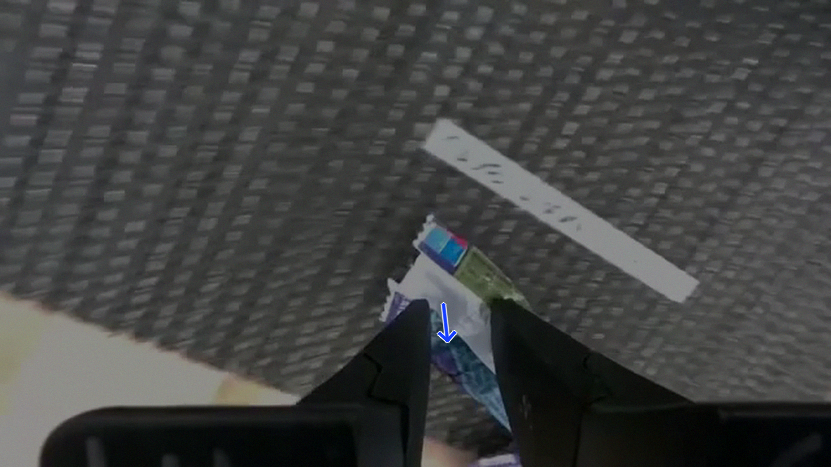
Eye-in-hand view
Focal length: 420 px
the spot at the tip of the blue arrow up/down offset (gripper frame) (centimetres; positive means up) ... -1
